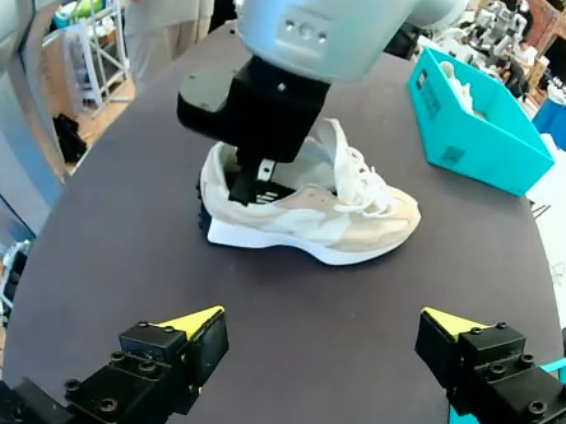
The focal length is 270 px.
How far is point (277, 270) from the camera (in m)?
0.323
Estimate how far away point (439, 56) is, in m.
0.619
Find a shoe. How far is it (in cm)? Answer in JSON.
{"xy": [326, 206], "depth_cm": 27.7}
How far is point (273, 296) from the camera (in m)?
0.304
